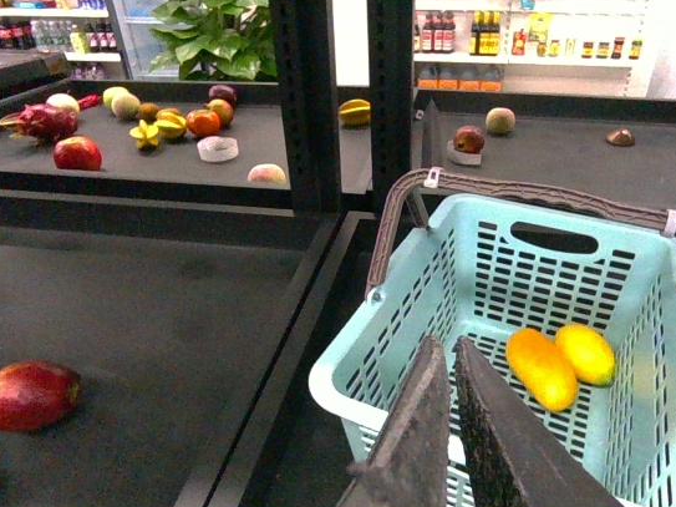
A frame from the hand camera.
object width the yellow lemon at column 585, row 354 = 5.3 centimeters
max dimension of the yellow lemon at column 585, row 354 = 8.3 centimeters
depth of the yellow lemon at column 585, row 354 = 60.3 centimeters
